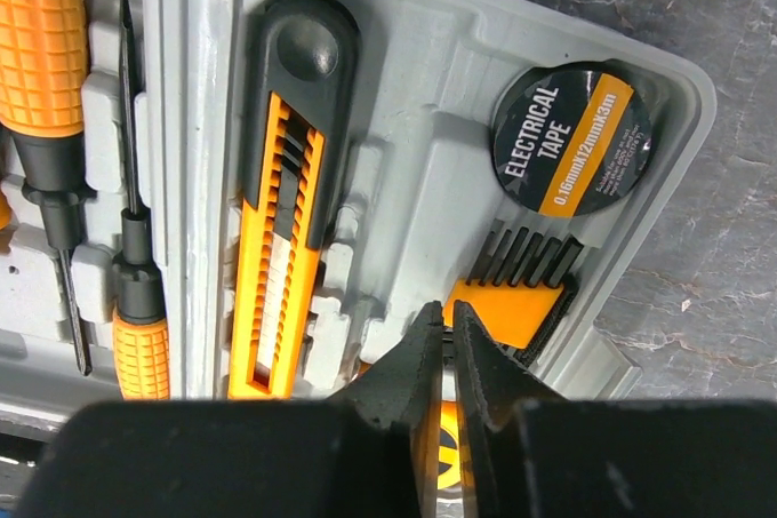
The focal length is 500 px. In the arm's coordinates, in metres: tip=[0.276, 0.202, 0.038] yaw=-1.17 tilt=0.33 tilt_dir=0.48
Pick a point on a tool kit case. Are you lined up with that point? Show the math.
Tool kit case: at (419, 229)
Spot straight below the gripper: (449, 287)
Gap right in the picture ≈ -0.009 m
Gap up in the picture ≈ 0.022 m
Picture right, in the arm's axes = (cos(yaw), sin(yaw)) = (cos(-1.17), sin(-1.17)) = (0.390, -0.921)
Picture up, in the arm's axes = (-sin(yaw), cos(yaw)) = (0.921, 0.390)
Move = gap right * picture right + gap up * picture up = -0.009 * (0.390, -0.921) + 0.022 * (0.921, 0.390) = (0.017, 0.017) m
New position = tip + move = (0.276, 0.202) + (0.017, 0.017) = (0.293, 0.219) m
Length of the move = sqrt(0.017^2 + 0.017^2) = 0.024 m
Lined up (within 0.02 m)? 0.024 >= 0.02, so no
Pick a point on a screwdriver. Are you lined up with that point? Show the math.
Screwdriver: at (25, 12)
Spot straight below the gripper: (449, 287)
Gap right in the picture ≈ -0.097 m
Gap up in the picture ≈ 0.082 m
Picture right, in the arm's axes = (cos(yaw), sin(yaw)) = (cos(-1.17), sin(-1.17)) = (0.390, -0.921)
Picture up, in the arm's axes = (-sin(yaw), cos(yaw)) = (0.921, 0.390)
Move = gap right * picture right + gap up * picture up = -0.097 * (0.390, -0.921) + 0.082 * (0.921, 0.390) = (0.038, 0.121) m
New position = tip + move = (0.276, 0.202) + (0.038, 0.121) = (0.314, 0.323) m
Length of the move = sqrt(0.038^2 + 0.121^2) = 0.127 m
Lined up (within 0.02 m)? 0.127 >= 0.02, so no
